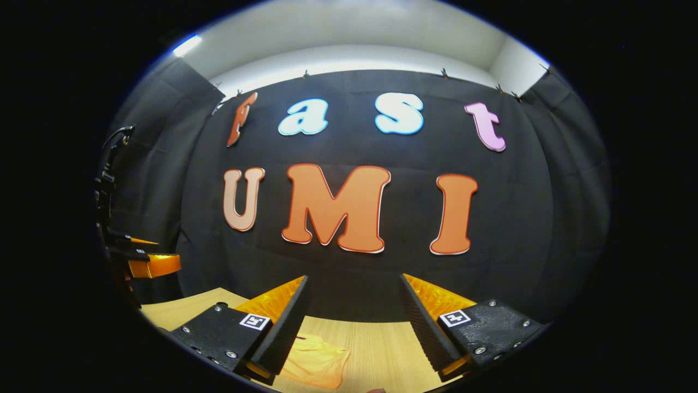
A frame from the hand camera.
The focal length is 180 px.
the spot at pixel (x=248, y=140) or the spot at pixel (x=409, y=127) farther away: The spot at pixel (x=248, y=140)
the spot at pixel (x=330, y=283) depth value: 21.1 inches
the spot at pixel (x=438, y=82) → the spot at pixel (x=330, y=283) length: 40.2 inches
the spot at pixel (x=438, y=82) depth from viewpoint: 20.7 inches
the spot at pixel (x=258, y=130) z distance from camera: 24.4 inches
camera depth of the spot at pixel (x=226, y=273): 21.9 inches
the spot at pixel (x=490, y=174) camera depth: 18.4 inches
